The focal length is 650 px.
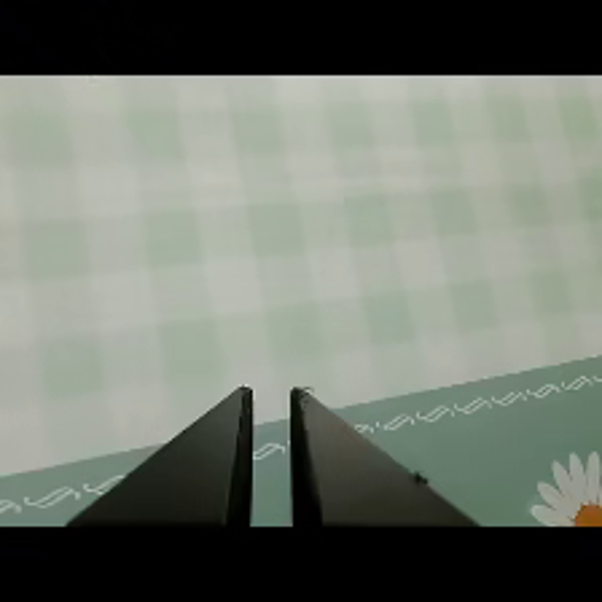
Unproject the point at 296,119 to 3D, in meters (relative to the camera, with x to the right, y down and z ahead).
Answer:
(0.013, -0.149, 0.500)

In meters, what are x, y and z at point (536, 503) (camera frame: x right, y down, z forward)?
(0.200, 0.151, 0.503)

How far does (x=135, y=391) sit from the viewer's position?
423mm

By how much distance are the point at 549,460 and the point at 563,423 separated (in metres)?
0.03

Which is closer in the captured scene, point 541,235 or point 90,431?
point 90,431

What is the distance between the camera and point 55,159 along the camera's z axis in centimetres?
43.3

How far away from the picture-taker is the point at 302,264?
1.570 feet

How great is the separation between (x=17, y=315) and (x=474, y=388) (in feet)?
1.11

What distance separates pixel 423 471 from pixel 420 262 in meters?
0.16

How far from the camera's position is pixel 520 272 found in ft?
1.78

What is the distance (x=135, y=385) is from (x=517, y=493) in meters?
0.30

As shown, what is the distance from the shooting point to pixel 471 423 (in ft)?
1.64

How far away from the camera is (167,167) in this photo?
1.503ft

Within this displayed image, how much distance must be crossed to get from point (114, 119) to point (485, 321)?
32.3 cm

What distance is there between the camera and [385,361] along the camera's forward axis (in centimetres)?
48.6

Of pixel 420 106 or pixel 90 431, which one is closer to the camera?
pixel 90 431

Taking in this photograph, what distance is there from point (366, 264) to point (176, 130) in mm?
173

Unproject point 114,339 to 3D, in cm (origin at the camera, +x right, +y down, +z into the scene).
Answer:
(-10.9, 1.9, 42.4)

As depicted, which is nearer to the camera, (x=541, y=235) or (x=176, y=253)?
(x=176, y=253)

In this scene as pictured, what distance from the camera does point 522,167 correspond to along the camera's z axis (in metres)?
0.56

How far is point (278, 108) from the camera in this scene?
0.50 m
